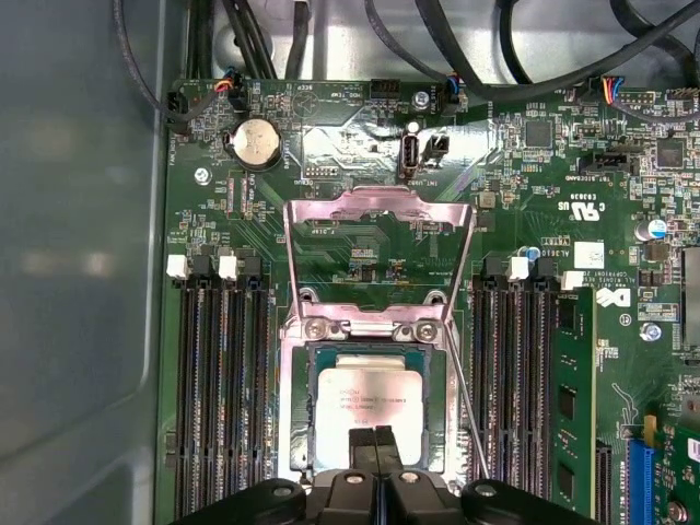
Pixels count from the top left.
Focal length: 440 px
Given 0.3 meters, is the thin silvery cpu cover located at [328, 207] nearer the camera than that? yep
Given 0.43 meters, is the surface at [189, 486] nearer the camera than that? yep
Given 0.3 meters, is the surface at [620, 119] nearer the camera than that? yep
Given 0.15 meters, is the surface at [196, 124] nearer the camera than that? nope
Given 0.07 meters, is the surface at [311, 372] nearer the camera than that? nope
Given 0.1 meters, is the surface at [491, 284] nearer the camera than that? nope
